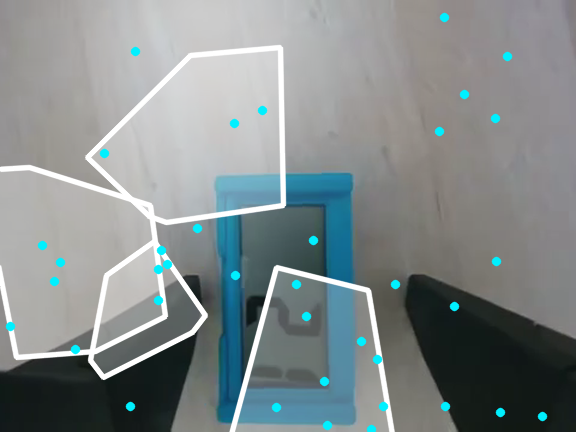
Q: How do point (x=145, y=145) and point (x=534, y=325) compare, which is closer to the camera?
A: Point (x=534, y=325).
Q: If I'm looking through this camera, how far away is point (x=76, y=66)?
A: 10.7 cm.
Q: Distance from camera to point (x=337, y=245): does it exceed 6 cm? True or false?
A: True.
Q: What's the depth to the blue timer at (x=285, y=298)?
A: 9.3 cm.
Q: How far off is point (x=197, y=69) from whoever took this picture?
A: 10.8 cm.
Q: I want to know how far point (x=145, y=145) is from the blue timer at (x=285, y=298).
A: 5.7 cm.
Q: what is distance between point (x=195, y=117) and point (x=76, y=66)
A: 3.8 cm.
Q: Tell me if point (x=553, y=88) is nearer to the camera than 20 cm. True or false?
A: True.
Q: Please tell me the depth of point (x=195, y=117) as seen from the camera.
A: 10.7 cm.
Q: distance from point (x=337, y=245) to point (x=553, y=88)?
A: 7.5 cm.
